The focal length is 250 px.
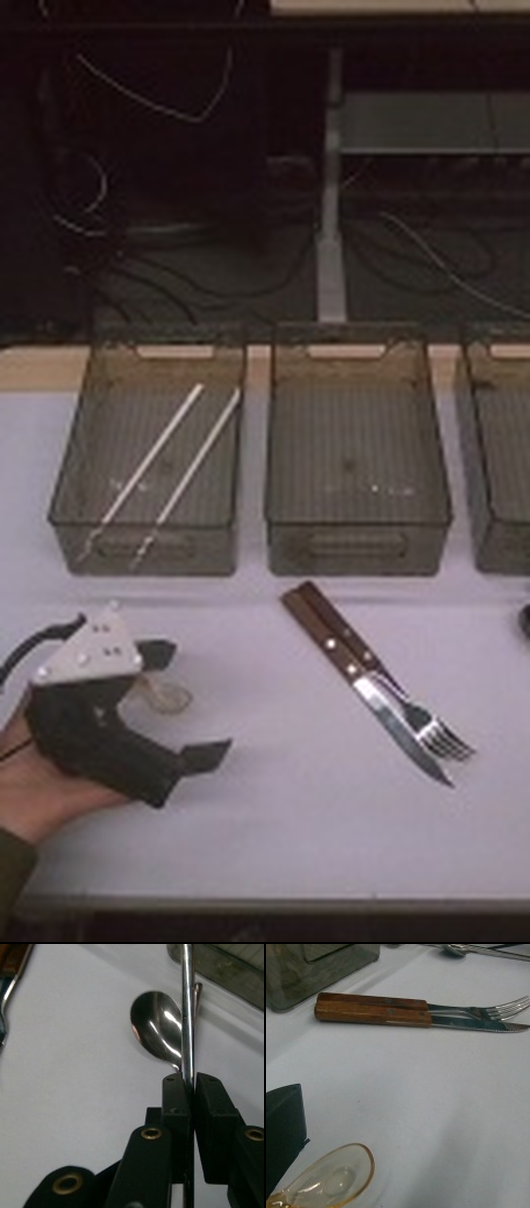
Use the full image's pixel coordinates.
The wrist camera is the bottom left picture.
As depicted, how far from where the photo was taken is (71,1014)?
20.5cm

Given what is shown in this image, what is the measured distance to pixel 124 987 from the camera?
206 mm

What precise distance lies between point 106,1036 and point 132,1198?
151mm

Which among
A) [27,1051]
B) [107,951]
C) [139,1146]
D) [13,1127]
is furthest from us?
[107,951]

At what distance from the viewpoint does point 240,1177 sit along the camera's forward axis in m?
0.064

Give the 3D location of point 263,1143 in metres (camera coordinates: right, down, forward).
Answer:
(0.034, 0.017, 0.061)

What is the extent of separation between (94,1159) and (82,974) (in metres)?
0.153

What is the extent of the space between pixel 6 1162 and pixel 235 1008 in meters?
0.183

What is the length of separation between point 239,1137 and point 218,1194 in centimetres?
8.0

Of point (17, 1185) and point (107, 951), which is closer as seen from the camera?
point (17, 1185)

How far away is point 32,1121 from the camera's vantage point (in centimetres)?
17.3

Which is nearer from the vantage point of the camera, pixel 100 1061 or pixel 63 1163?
pixel 63 1163

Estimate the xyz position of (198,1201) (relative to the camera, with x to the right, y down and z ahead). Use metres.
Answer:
(0.033, 0.062, 0.121)

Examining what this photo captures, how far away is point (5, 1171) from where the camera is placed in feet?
0.534

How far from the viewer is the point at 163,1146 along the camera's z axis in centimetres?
6.3

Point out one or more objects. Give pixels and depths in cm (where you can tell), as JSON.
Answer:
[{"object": "thin metal chopstick", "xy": [186, 999]}, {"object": "metal spoon", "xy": [157, 1027], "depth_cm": 16.7}]

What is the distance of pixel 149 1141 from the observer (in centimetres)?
6.6

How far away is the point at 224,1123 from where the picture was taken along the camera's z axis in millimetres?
69
